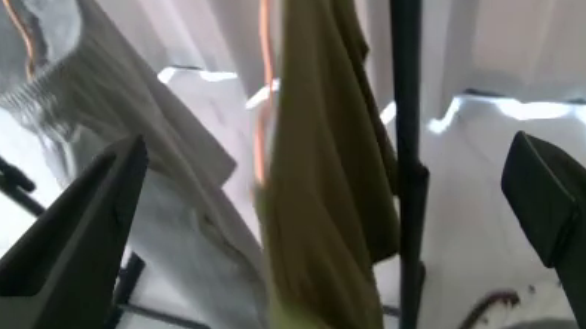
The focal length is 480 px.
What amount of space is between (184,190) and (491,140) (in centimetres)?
111.1

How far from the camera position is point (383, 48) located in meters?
1.196

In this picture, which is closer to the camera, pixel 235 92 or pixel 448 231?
pixel 448 231

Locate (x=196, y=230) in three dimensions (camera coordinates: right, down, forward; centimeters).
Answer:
(-8.0, 5.5, 40.3)

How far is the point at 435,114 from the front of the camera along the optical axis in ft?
4.444

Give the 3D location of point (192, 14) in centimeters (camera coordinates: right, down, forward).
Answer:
(-29.6, -44.6, 141.2)

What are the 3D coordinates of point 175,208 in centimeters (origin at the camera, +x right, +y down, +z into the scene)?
(-9.1, 3.4, 37.6)

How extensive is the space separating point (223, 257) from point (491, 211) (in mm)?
938

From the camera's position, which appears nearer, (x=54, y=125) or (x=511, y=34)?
(x=54, y=125)

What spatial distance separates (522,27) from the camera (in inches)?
44.22

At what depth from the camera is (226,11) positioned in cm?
126.7

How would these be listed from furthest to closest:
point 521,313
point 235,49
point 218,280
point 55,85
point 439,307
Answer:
point 235,49, point 439,307, point 521,313, point 218,280, point 55,85

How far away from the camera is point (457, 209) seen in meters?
1.221

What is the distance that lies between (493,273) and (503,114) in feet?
1.521

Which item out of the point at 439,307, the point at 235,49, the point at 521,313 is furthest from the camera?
the point at 235,49

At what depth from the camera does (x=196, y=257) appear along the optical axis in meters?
0.417

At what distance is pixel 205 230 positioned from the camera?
416 millimetres

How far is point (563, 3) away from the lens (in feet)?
3.395

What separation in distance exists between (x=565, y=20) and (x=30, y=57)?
1112 mm

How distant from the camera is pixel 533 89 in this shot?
1.293m

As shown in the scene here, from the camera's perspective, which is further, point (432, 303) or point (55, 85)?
point (432, 303)

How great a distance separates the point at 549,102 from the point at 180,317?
1.140 metres

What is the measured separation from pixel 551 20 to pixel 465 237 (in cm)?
54.5
